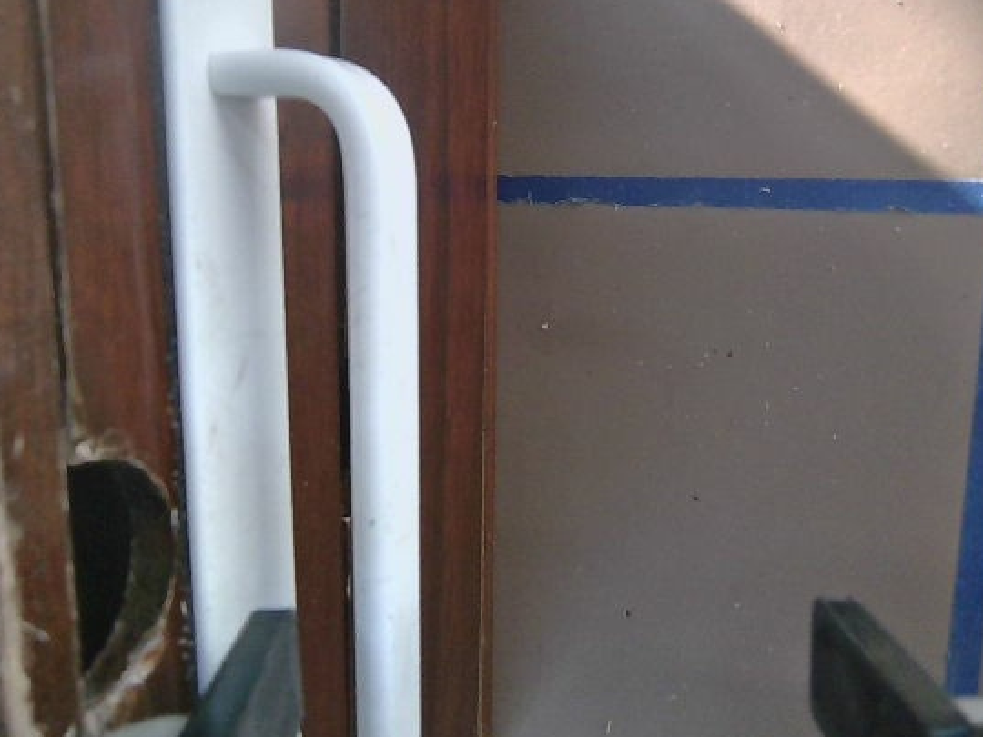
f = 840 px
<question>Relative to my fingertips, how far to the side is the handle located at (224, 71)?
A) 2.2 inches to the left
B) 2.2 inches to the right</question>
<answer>A)</answer>
